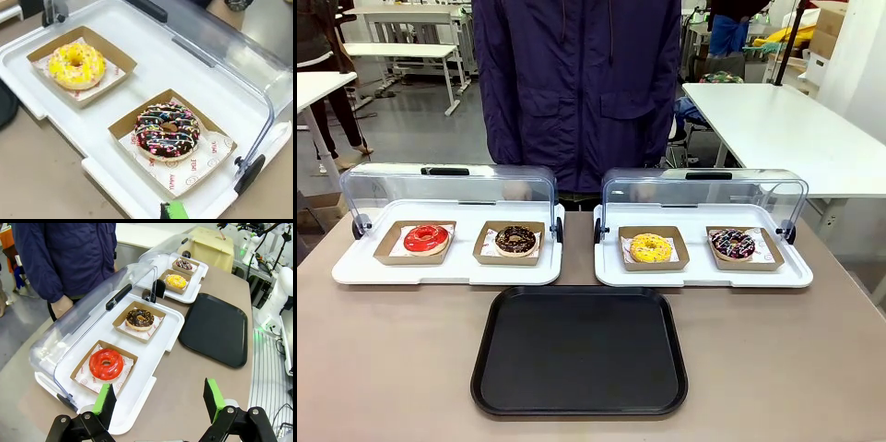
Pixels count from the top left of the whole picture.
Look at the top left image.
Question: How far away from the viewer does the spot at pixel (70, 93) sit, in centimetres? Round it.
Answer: about 59 cm

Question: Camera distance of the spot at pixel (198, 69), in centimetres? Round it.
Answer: about 66 cm

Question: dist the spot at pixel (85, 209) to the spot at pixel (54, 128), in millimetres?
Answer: about 142 mm

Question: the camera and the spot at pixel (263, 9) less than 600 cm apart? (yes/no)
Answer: yes

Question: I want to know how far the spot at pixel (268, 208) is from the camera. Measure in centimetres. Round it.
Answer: about 51 cm

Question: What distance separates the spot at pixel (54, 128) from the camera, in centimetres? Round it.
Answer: about 55 cm

